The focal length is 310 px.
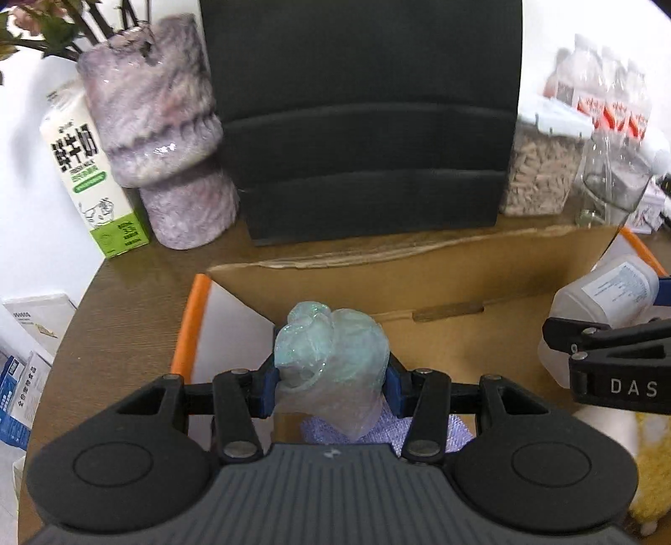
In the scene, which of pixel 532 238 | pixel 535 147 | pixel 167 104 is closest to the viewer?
pixel 532 238

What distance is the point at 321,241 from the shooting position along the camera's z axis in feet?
1.031

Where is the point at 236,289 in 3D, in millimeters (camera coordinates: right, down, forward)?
(-63, 6, 197)

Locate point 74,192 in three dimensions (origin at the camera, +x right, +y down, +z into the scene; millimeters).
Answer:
(-303, -104, 264)

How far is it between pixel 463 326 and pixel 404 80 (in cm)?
19.8

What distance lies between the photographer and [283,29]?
17.7 centimetres

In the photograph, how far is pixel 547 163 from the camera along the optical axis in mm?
251

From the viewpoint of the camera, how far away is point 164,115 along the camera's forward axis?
212 millimetres

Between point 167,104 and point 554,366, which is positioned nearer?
point 554,366

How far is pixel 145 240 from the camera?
0.342m

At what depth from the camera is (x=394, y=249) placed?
7.38 inches

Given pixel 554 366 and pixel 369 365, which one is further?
pixel 554 366

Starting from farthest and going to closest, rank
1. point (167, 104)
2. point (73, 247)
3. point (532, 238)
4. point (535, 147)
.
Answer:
point (73, 247)
point (535, 147)
point (167, 104)
point (532, 238)

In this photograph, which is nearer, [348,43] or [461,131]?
[348,43]

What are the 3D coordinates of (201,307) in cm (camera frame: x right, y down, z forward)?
(-7.5, 1.6, 16.8)

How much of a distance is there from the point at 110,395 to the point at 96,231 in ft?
0.714

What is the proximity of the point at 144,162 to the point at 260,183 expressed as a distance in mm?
113

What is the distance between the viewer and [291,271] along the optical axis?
0.191 m

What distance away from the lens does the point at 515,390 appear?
0.266 feet

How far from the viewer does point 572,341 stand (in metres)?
0.120

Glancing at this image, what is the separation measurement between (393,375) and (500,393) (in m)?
0.045

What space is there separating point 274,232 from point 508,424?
0.274m

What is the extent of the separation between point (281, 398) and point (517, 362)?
170 millimetres
